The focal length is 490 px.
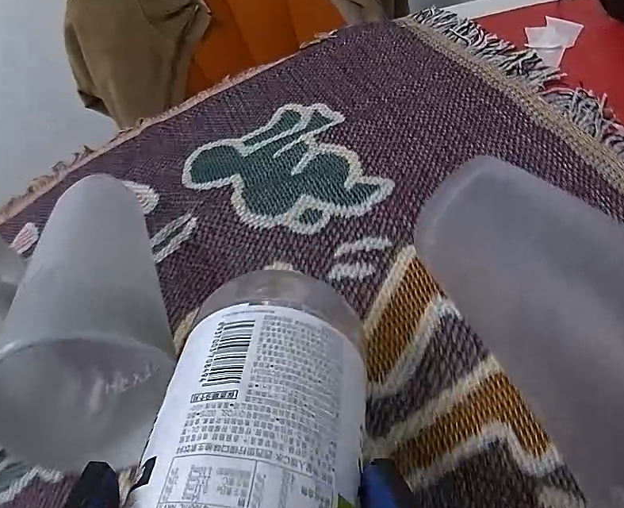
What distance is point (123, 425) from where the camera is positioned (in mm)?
174

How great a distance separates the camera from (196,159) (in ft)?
1.021

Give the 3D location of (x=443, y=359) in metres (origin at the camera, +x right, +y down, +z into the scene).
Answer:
(0.050, 0.038, 0.177)

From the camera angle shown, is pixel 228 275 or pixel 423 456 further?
pixel 228 275

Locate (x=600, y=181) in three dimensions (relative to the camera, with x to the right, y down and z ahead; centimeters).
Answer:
(14.0, -4.1, 20.6)

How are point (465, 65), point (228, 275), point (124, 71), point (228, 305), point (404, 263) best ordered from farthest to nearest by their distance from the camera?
point (124, 71) > point (465, 65) > point (228, 275) > point (404, 263) > point (228, 305)

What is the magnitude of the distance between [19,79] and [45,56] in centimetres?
11.6

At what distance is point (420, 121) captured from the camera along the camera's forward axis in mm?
267

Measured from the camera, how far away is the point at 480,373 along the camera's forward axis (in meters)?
0.169

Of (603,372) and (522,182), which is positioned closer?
(603,372)

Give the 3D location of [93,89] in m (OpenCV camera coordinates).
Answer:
(-0.382, -0.319, 0.803)

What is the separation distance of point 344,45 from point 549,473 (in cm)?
31.4

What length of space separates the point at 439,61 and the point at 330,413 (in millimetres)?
266

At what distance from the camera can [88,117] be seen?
1481 mm

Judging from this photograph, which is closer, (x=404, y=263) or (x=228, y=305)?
(x=228, y=305)

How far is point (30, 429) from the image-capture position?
15.7 cm

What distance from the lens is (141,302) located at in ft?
0.546

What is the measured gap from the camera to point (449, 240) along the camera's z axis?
156 millimetres

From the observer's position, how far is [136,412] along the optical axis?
6.84 inches

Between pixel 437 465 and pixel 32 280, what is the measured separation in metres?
0.169

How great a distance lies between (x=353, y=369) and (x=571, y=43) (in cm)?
29.7

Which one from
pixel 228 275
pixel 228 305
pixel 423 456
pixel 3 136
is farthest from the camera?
pixel 3 136

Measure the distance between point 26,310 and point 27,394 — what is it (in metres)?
0.032
